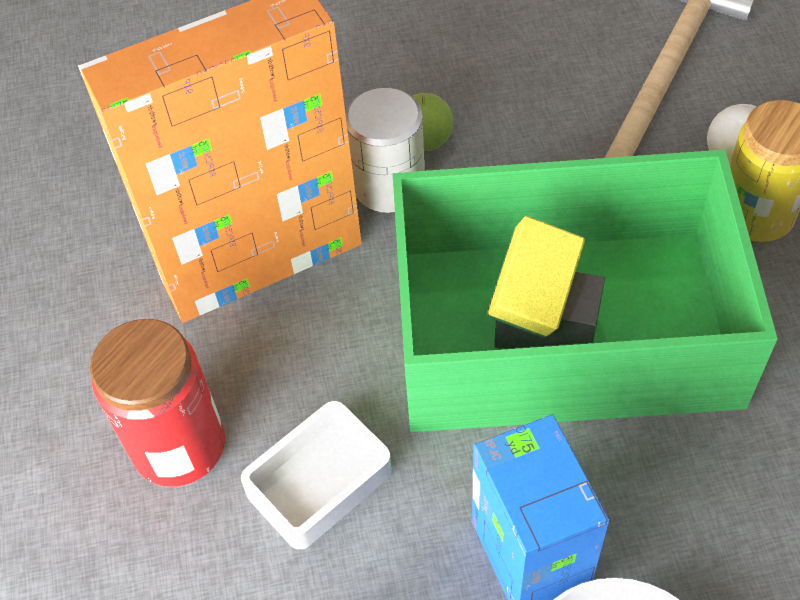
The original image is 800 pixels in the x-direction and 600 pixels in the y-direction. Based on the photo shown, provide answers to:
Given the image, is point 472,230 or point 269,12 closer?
point 269,12

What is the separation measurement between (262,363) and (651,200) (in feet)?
1.29

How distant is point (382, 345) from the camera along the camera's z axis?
107.2cm

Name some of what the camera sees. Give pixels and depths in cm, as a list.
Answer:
- jar (769,169): 102.7 cm

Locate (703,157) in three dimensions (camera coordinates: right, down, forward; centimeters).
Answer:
(27.2, -12.8, 102.5)

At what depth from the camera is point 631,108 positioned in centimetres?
119.4

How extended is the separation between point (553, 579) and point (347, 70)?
2.099ft

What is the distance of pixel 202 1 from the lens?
1344 mm

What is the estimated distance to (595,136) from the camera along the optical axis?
120.1 cm

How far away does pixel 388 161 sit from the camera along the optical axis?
108.7cm

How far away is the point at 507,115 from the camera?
1.22 metres

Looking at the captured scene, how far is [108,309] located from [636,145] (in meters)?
0.55

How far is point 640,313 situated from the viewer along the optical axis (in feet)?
3.53

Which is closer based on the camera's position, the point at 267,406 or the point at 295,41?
the point at 295,41

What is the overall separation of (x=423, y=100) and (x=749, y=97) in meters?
0.35

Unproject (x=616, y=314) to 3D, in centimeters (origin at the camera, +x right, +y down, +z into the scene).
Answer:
(20.4, 1.4, 107.6)

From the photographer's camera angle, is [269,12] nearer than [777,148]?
Yes

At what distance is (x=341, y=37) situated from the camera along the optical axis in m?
1.30
